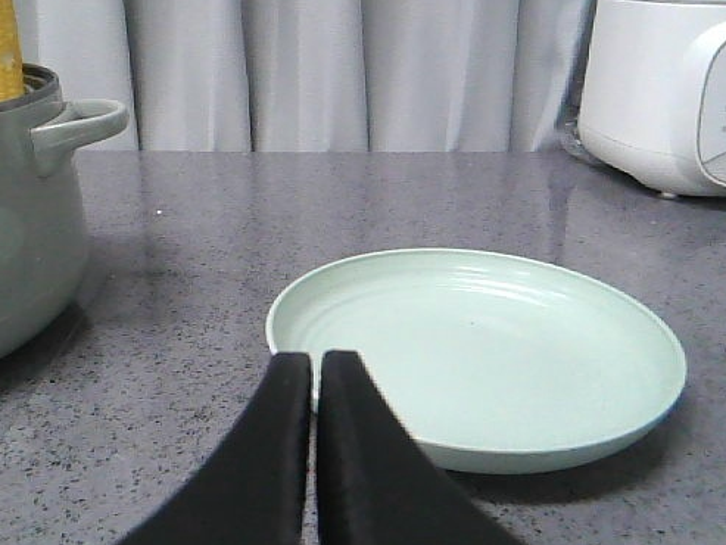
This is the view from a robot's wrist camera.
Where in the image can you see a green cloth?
no green cloth in this image

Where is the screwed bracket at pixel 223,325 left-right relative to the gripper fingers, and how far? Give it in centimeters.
not in this picture

